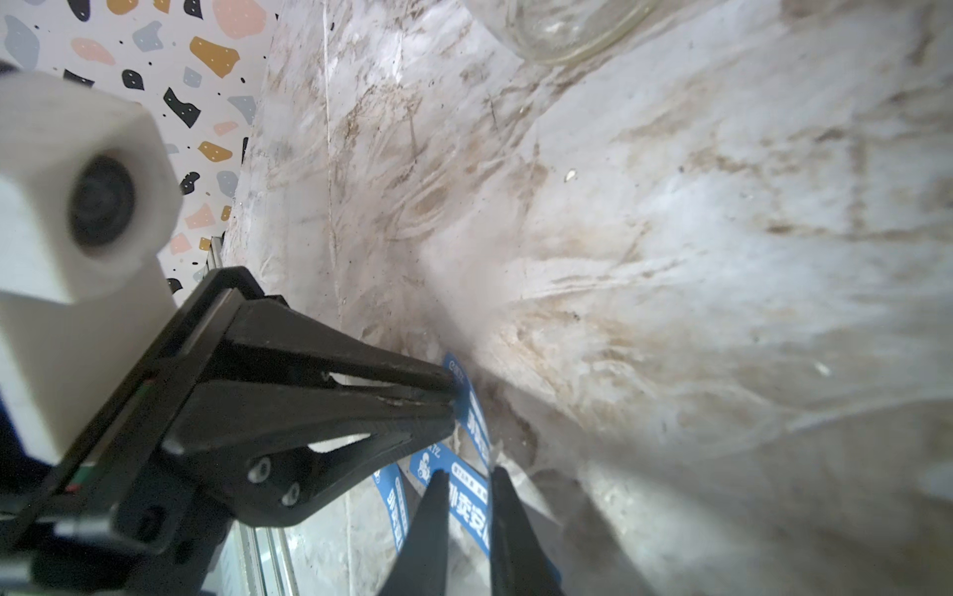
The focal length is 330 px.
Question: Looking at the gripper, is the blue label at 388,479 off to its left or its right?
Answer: Left.

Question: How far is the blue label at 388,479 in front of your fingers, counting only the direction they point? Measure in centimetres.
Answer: 4.0 cm.

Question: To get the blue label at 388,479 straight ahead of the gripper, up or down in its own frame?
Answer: Down.

